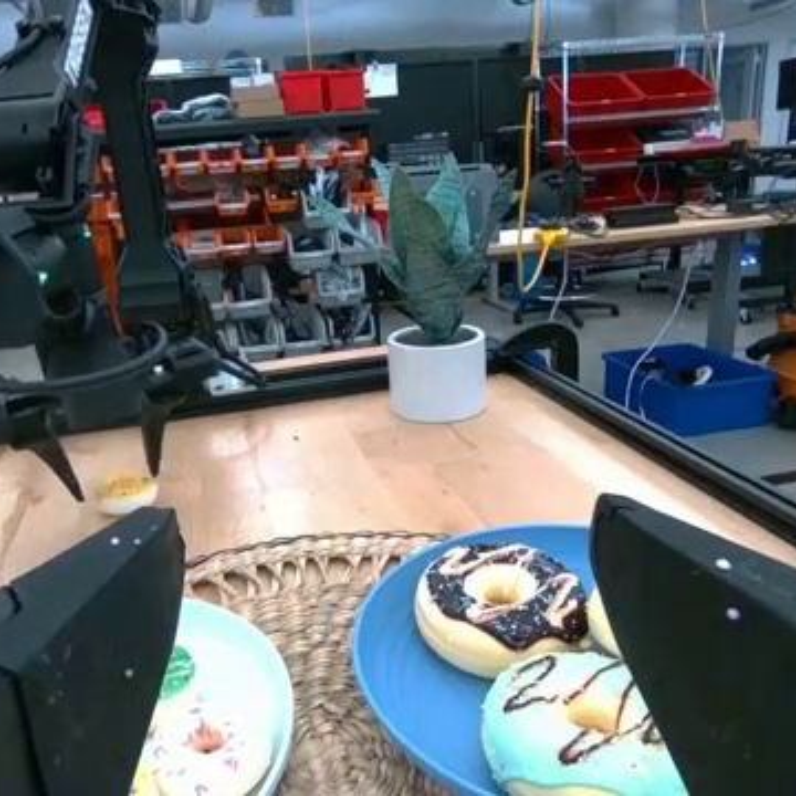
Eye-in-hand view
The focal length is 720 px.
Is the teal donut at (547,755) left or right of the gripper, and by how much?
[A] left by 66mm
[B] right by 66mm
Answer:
[B] right by 66mm
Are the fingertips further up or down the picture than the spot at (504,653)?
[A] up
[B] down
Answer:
[A] up
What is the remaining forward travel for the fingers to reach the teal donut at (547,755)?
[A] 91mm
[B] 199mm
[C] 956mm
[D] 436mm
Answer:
[A] 91mm
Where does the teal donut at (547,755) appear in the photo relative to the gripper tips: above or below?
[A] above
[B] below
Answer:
[B] below
